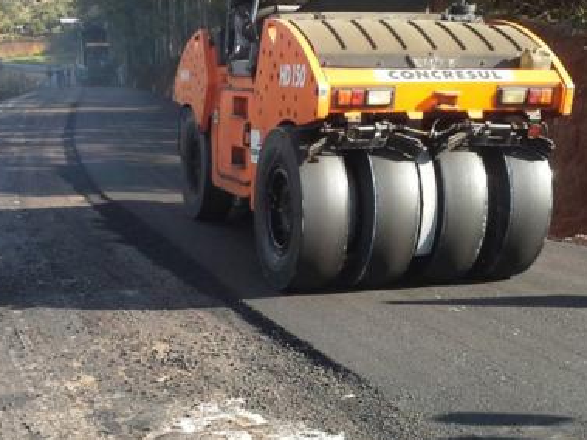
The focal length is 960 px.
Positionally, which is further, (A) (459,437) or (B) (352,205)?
(B) (352,205)

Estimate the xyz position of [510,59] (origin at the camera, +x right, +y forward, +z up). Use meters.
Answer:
(1.53, 6.85, 1.13)

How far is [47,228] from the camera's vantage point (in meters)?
9.73

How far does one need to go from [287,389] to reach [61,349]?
1542 millimetres

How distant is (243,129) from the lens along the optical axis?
8.15 metres

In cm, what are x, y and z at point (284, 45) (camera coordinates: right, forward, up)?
(-7, 678, 123)

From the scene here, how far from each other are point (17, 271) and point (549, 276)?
4.15 m

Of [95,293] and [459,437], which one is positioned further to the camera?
[95,293]

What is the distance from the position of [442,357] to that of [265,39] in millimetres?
3002

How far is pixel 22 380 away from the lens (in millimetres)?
5114

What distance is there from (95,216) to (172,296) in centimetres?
388

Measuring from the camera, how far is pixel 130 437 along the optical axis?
14.2ft

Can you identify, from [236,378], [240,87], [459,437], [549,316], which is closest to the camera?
[459,437]

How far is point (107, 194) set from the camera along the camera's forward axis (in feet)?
39.8

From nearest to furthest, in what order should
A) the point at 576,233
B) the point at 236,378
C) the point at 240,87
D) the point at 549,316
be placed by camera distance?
the point at 236,378 < the point at 549,316 < the point at 240,87 < the point at 576,233

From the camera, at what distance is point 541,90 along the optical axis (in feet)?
22.0

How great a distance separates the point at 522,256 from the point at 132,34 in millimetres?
58040

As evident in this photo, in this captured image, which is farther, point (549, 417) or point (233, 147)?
point (233, 147)

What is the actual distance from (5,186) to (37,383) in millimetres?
8704

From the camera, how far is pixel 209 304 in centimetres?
659

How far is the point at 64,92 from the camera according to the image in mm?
56468

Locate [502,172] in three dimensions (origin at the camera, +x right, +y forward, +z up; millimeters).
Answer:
(1473, 6828, 333)

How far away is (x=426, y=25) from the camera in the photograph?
23.3 feet
